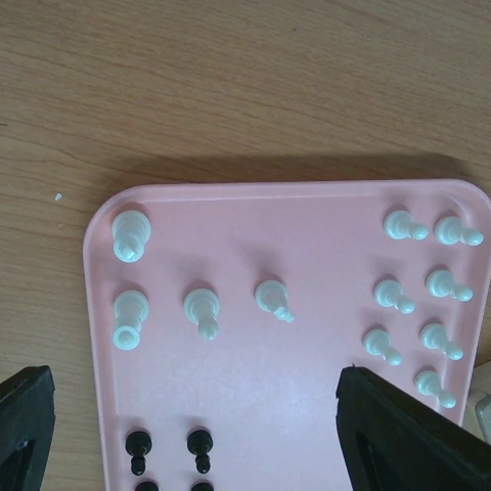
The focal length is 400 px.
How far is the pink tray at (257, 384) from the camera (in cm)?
22.8
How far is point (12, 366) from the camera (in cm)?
22.3
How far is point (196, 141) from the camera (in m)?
0.201
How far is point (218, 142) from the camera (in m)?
0.202
